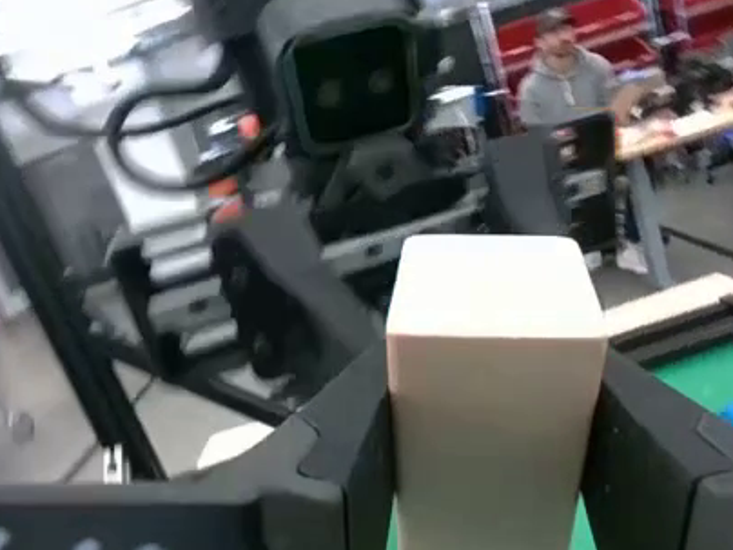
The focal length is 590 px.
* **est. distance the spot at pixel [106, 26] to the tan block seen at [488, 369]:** 4.8 meters
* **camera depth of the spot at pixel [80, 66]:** 4.3 meters
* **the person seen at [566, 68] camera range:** 2.8 meters
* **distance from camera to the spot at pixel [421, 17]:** 0.2 meters
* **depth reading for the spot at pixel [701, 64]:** 2.6 meters
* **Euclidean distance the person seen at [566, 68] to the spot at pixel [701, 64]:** 0.6 meters
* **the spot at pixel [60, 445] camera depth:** 3.2 meters
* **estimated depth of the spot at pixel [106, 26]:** 4.2 meters
